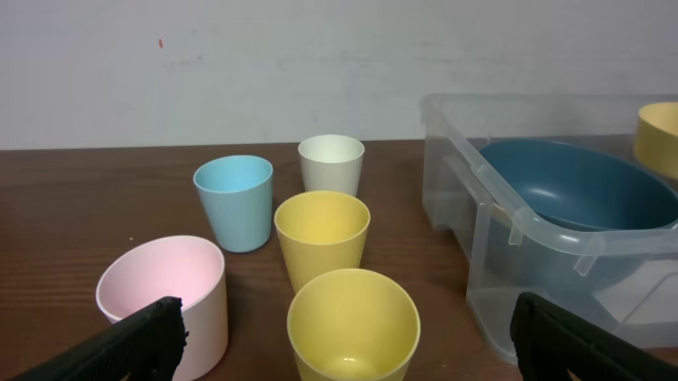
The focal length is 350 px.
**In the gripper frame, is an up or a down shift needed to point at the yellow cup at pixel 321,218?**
down

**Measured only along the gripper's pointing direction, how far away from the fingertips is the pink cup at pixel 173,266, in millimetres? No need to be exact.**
136

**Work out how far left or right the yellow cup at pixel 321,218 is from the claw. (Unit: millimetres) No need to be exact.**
left by 18

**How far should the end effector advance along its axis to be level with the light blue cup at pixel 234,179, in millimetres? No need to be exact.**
262

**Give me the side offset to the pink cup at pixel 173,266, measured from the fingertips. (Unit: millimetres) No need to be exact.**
left by 127

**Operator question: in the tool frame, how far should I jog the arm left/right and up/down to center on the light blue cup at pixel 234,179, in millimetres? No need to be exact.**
left by 113, down by 77

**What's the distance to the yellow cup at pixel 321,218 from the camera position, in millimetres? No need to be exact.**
318

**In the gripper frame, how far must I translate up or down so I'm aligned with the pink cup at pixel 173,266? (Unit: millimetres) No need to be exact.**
down by 93

